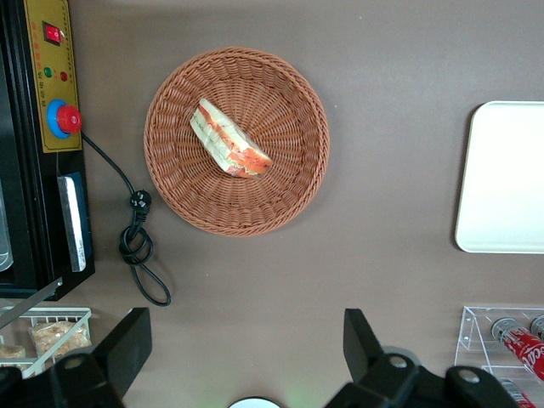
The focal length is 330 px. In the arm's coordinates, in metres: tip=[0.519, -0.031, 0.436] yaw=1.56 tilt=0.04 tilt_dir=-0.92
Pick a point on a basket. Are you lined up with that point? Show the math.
Basket: pixel (280, 195)
Where the gripper would land: (272, 193)
Offset right in the image: about 0.014 m
Offset up in the image: about -0.005 m
Image right, in the arm's axes = (cos(yaw), sin(yaw)) = (cos(1.56), sin(1.56)) = (0.011, 1.000)
Image up, in the arm's axes = (-sin(yaw), cos(yaw)) = (-1.000, 0.011)
Move = offset right * image right + offset up * image up = 0.014 * (0.011, 1.000) + (-0.005) * (-1.000, 0.011) = (0.005, 0.014) m
New position = tip + move = (0.519, -0.031) + (0.005, 0.014) = (0.524, -0.017) m
Distance to move = sqrt(0.005^2 + 0.014^2) = 0.015 m
Lined up (within 0.02 m)? 0.015 < 0.02, so yes
